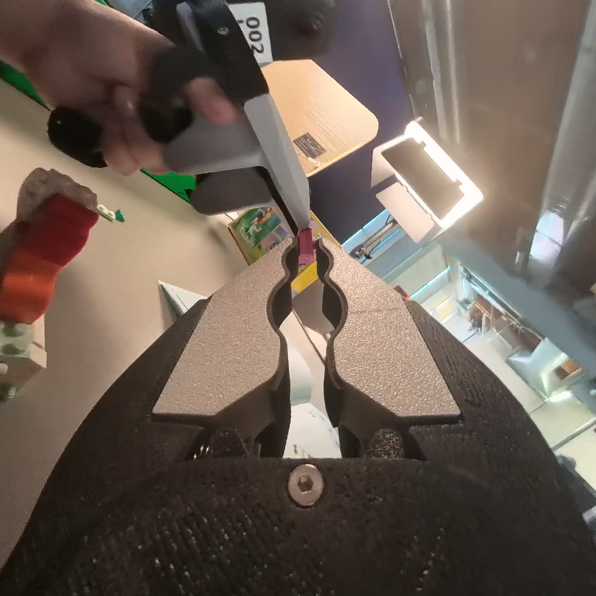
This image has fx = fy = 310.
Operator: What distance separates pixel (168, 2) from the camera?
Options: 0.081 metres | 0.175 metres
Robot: 0.175 metres
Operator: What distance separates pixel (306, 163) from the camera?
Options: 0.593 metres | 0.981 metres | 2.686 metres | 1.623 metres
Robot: 0.593 metres
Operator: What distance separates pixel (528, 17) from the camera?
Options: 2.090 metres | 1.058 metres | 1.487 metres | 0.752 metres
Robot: 2.090 metres
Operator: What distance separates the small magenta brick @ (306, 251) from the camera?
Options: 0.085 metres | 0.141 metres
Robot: 0.141 metres
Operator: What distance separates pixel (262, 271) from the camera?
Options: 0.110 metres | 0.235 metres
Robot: 0.110 metres
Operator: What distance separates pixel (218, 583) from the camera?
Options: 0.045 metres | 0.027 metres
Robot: 0.045 metres
